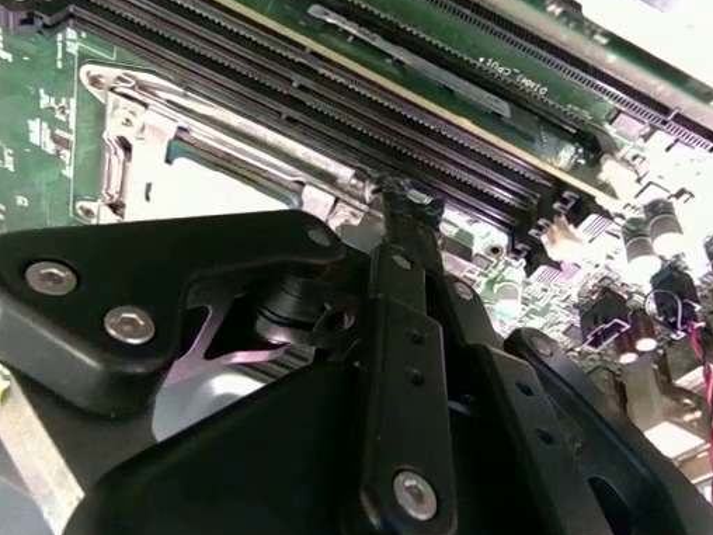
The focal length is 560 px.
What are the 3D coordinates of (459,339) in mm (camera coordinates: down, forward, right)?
(14, 106, 20)

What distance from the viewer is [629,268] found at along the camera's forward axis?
163 millimetres

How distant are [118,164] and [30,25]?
47 millimetres

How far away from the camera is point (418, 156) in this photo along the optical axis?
152mm

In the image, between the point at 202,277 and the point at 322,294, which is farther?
the point at 322,294

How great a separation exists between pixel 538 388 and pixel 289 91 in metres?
0.095

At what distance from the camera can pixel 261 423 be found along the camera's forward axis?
0.234ft

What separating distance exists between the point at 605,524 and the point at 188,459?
0.171 feet

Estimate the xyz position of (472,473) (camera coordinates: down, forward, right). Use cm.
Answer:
(2.9, 7.9, 1.6)

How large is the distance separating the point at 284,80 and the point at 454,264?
2.83 inches

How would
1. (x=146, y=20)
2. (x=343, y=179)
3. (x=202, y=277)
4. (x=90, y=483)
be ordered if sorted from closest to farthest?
(x=90, y=483) < (x=202, y=277) < (x=146, y=20) < (x=343, y=179)

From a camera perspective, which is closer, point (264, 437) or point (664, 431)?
point (264, 437)

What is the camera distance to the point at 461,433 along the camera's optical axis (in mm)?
87

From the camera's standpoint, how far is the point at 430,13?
0.125 metres

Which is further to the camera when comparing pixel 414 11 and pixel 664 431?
pixel 664 431

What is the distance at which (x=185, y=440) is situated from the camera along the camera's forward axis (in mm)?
65

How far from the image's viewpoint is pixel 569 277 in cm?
17.0

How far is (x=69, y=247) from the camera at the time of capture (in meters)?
0.078

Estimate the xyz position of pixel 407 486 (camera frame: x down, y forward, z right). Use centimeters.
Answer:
(2.5, 6.3, 0.6)

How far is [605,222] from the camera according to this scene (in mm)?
133

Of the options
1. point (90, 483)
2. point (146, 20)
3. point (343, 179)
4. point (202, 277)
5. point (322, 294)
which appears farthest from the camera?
point (343, 179)

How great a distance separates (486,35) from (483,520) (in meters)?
0.102

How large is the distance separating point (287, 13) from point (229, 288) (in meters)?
0.056
